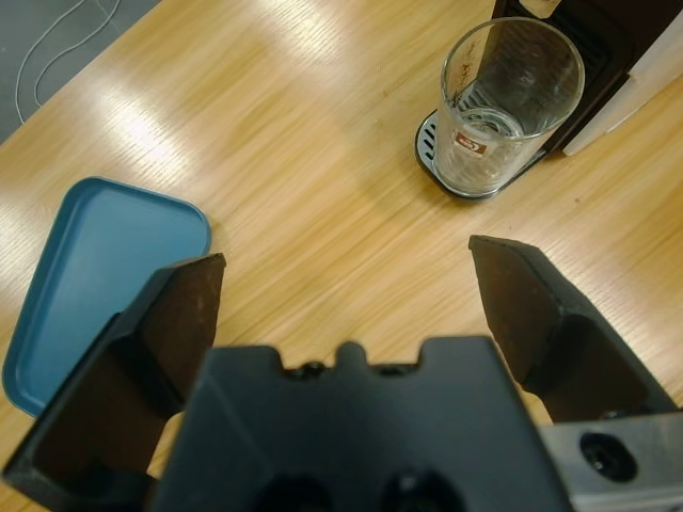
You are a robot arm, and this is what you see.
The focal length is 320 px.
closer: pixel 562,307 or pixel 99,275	pixel 562,307
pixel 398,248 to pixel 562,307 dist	20cm
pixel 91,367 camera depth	6cm
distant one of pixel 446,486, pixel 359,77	pixel 359,77
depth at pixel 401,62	29cm
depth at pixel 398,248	27cm
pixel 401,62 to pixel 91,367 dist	33cm
